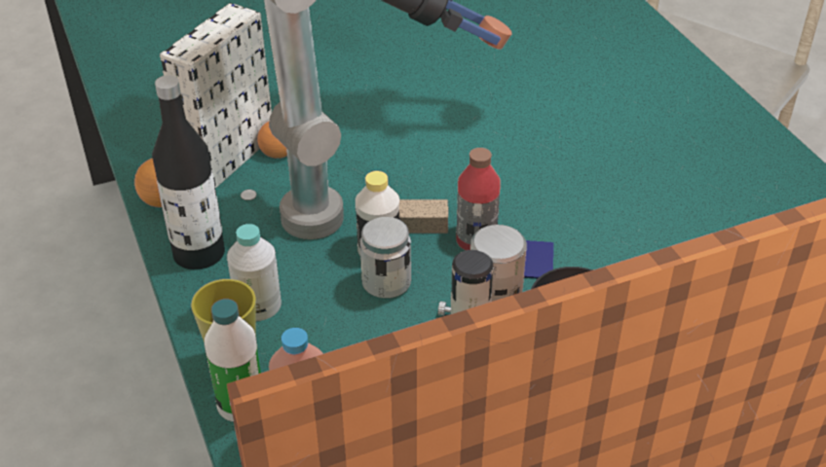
<question>Find the depth of the box near (223, 85). Roughly is fine. Reply in plain English.</question>
<answer>1.6 meters from the camera.</answer>
<question>What's the as-the-crow-flies distance from the bottle near (229, 352) to point (548, 309)? Roughly is fine. Reply in plain English.</question>
<answer>About 0.6 meters.</answer>
<question>Am I right that the bottle near (229, 352) is closer to the camera than point (515, 390), or not?</question>
<answer>no</answer>
